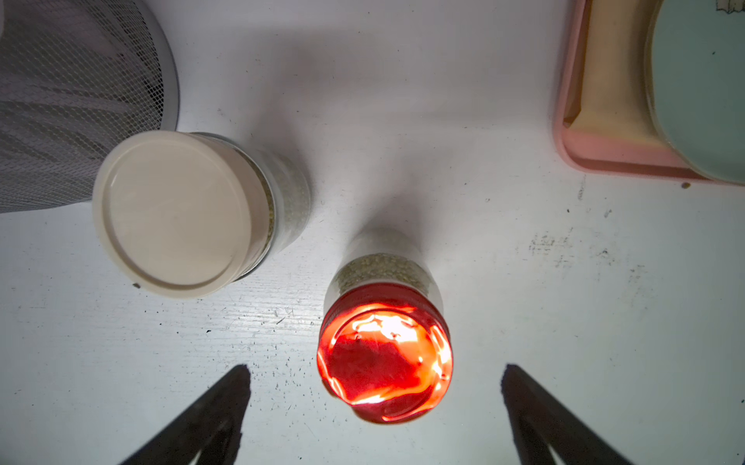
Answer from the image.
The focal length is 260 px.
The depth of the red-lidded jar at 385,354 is 4.5 inches.
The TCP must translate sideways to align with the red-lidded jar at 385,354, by 0.2 inches to the right.
